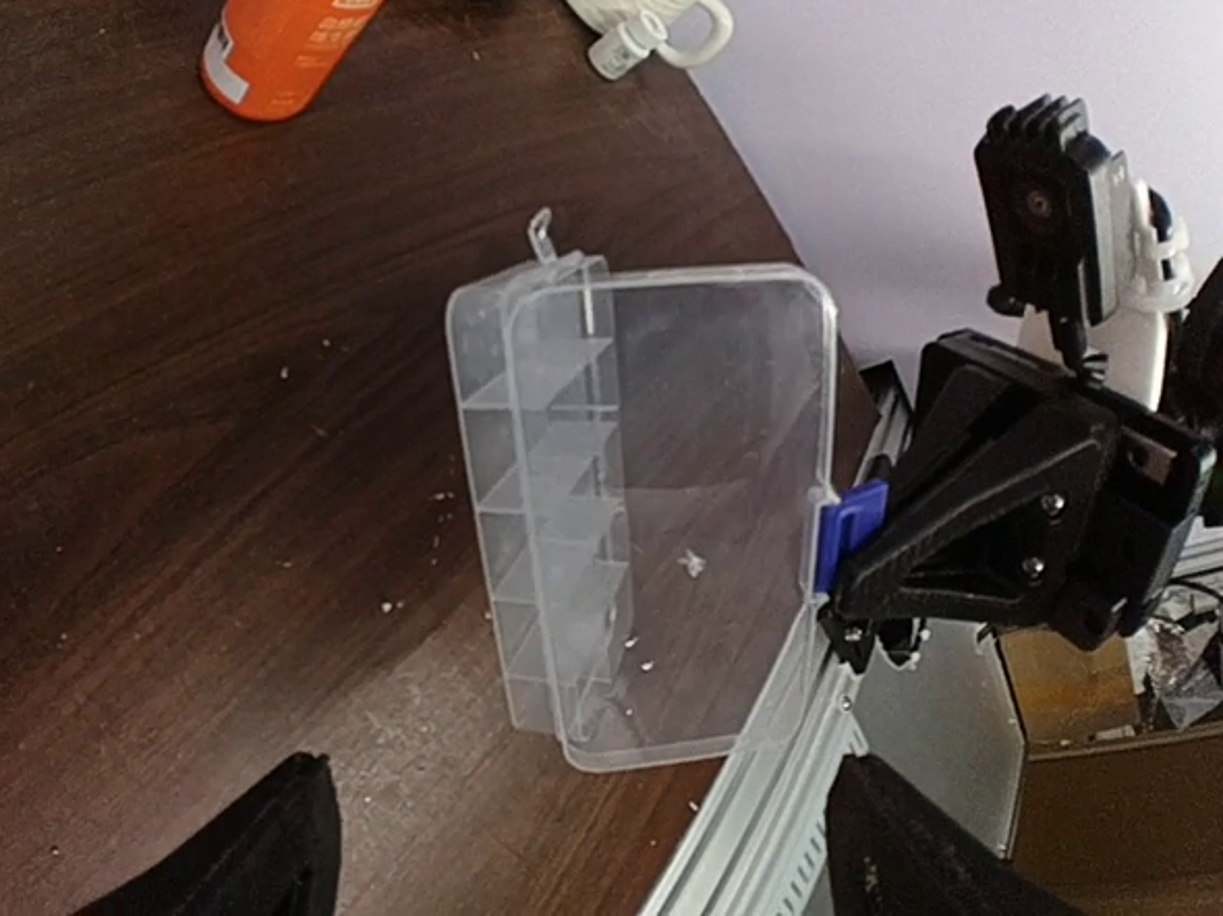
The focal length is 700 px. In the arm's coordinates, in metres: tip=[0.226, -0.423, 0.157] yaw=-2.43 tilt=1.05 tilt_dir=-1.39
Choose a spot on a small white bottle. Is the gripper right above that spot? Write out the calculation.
Small white bottle: at (639, 34)
Spot straight below the gripper: (276, 745)
Error right in the picture ≈ 0.127 m
Error up in the picture ≈ 0.414 m
Picture right, in the arm's axes = (cos(yaw), sin(yaw)) = (cos(-2.43), sin(-2.43)) = (-0.757, -0.653)
Picture up, in the arm's axes = (-sin(yaw), cos(yaw)) = (0.653, -0.757)
Move = error right × picture right + error up × picture up = 0.127 × (-0.757, -0.653) + 0.414 × (0.653, -0.757) = (0.174, -0.396) m
Goal = tip + move = (0.226, -0.423) + (0.174, -0.396) = (0.400, -0.819) m
Length of the move = √(0.174² + (-0.396)²) = 0.433 m
Lined up (within 0.02 m)? 0.433 ≥ 0.02, so no
